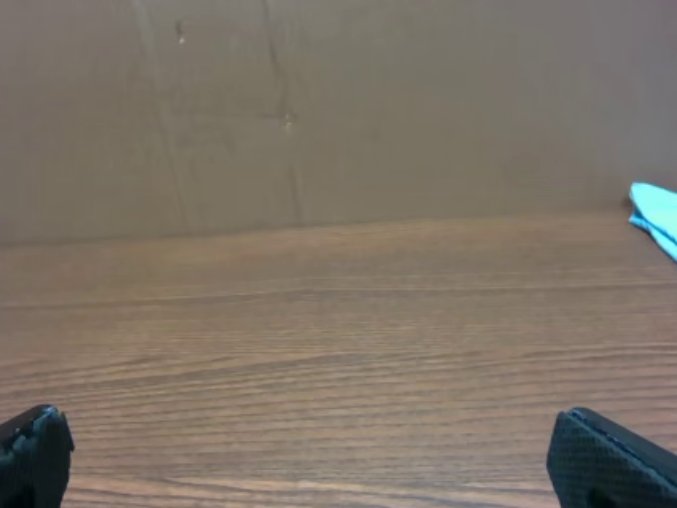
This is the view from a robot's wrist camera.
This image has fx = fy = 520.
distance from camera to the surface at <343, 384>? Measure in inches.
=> 15.1 inches
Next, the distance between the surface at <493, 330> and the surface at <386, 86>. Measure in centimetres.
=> 28.4 centimetres
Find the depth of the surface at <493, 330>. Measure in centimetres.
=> 42.3 centimetres
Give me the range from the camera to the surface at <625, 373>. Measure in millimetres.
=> 365 millimetres
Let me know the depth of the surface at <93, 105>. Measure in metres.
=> 0.589 metres
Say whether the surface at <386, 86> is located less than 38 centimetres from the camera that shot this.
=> no
